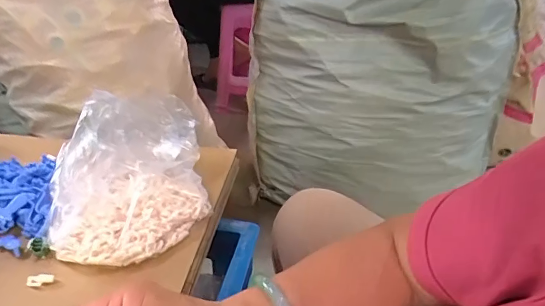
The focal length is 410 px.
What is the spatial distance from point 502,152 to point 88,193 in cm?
121.1

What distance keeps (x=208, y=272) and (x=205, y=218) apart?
100 mm

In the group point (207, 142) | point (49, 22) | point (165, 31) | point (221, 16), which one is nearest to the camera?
point (49, 22)

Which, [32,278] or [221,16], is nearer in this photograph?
[32,278]

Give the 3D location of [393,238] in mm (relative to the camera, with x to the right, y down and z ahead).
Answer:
(108, 76, 364)

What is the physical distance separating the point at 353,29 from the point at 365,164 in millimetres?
311

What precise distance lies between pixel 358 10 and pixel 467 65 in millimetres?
258

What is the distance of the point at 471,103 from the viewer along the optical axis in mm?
868

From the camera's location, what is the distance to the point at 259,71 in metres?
1.00

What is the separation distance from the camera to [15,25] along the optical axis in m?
0.83

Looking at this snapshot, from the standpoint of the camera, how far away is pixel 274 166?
1082mm

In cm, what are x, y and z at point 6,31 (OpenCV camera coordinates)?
(-54.8, -25.0, 83.9)

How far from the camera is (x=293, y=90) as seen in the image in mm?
939

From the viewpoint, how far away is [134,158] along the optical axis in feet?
1.69

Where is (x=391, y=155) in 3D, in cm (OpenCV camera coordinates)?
(27.0, 0.5, 92.5)

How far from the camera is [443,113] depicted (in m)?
0.85

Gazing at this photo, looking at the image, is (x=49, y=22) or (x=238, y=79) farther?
(x=238, y=79)

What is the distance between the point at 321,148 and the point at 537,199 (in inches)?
28.76

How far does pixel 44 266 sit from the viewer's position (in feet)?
1.37

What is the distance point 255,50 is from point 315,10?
0.738ft

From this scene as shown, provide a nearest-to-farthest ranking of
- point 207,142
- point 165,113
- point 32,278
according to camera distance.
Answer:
point 32,278, point 165,113, point 207,142

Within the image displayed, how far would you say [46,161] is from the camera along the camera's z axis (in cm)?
56.8

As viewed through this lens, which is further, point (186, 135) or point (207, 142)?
point (207, 142)
